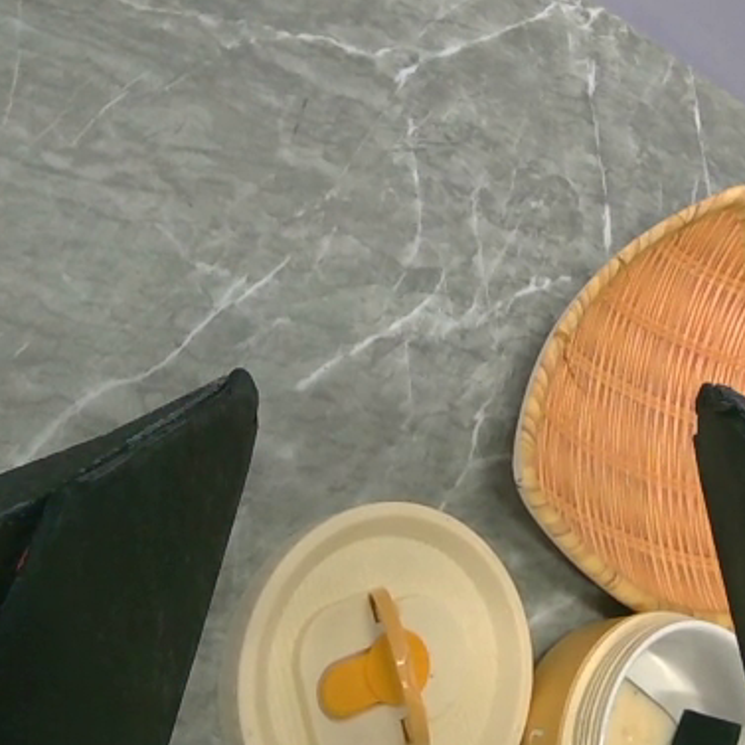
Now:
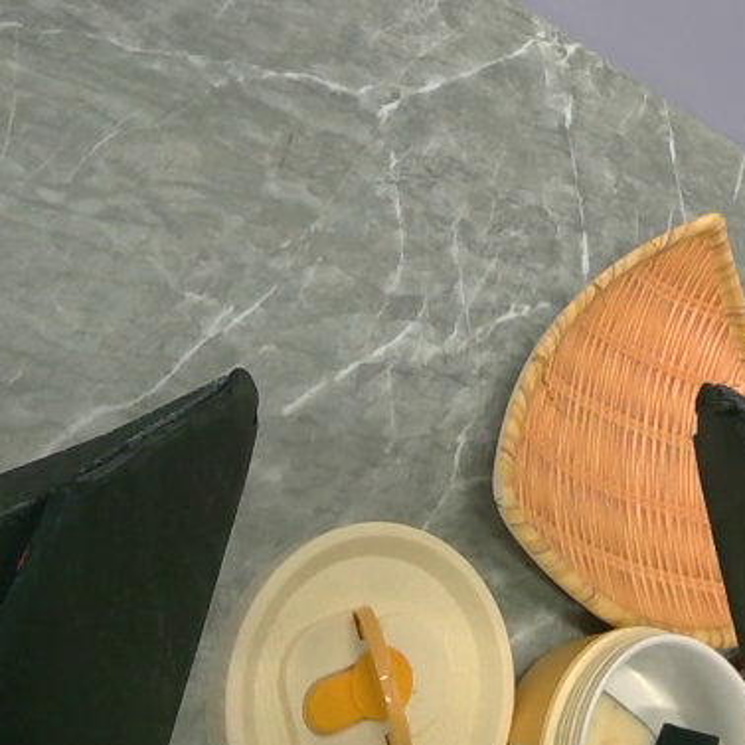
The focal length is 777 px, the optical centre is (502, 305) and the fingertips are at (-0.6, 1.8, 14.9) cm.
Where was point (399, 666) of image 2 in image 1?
[416, 651]
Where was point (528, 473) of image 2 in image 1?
[548, 452]
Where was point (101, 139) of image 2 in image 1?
[109, 101]
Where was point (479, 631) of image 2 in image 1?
[497, 614]
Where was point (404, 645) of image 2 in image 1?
[420, 628]
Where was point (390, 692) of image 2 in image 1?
[407, 677]
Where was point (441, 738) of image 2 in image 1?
[458, 722]
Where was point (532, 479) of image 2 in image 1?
[552, 458]
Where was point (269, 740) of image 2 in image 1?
[283, 724]
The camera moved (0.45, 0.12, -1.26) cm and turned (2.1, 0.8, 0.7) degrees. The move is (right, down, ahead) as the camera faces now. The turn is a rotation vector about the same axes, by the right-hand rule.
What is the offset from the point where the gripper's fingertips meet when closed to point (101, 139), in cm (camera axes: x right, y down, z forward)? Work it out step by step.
In image 1: (109, 101)
Lens distortion: small
With the camera's turn undone = (109, 101) rotated by (-2.1, -0.8, -0.7) degrees = (97, 135)
Disparity in x = 97 - 101 = -4 px, too small to triangulate
Depth by eye ≈ 32.2 cm
Right of the camera ≈ -16.8 cm
Down from the camera ≈ -7.0 cm
From the fingertips = (right, down, depth) - fingertips = (-16.8, -7.0, 32.2) - (-0.6, 1.8, 14.9) = (-16.2, -8.8, 17.3) cm
If I closed now, would that point be between the fingertips? no
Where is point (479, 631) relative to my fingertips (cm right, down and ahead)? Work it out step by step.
In image 1: (497, 614)
Lens distortion: small
With the camera's turn undone = (497, 614) rotated by (-2.1, -0.8, -0.7) degrees = (490, 648)
Disparity in y = 648 - 631 = 17 px
Pixels from centre = 648 - 305 = 343 px
Depth = (focal length * move down - pixels from centre * move ahead) / disparity = (777 * 0.12 - 343 * (-1.26)) / 17 = (93.24 - (-432.18)) / 17 = 525.42 / 17 = 30.9 cm
Right of the camera = (x - centre x) * depth / focal length = (479 - 502) * 30.9 / 777 = -0.9 cm
Down from the camera = (y - centre y) * depth / focal length = (631 - 305) * 30.9 / 777 = 13.0 cm
From the fingertips = (right, down, depth) - fingertips = (-0.9, 13.0, 30.9) - (-0.6, 1.8, 14.9) = (-0.3, 11.2, 16.0) cm
If I closed now, would that point be between the fingertips? no
